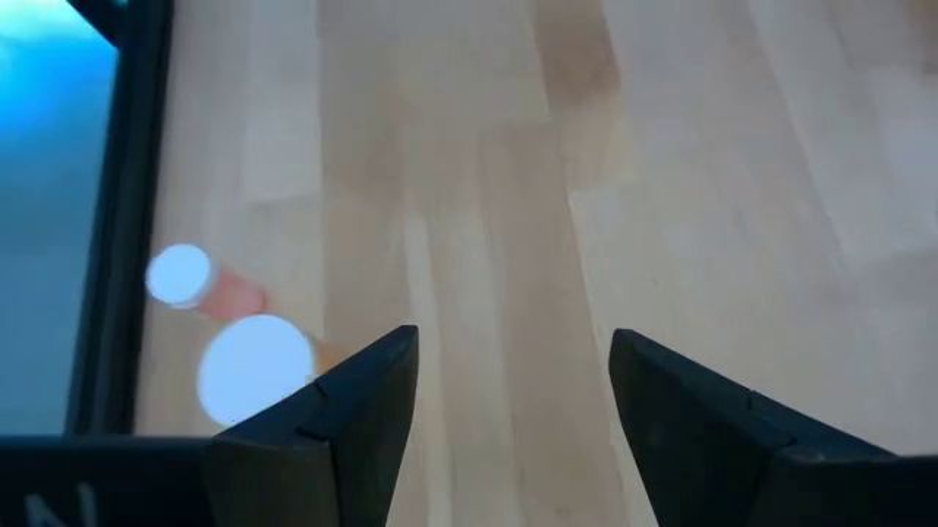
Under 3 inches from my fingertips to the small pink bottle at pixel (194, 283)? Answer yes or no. No
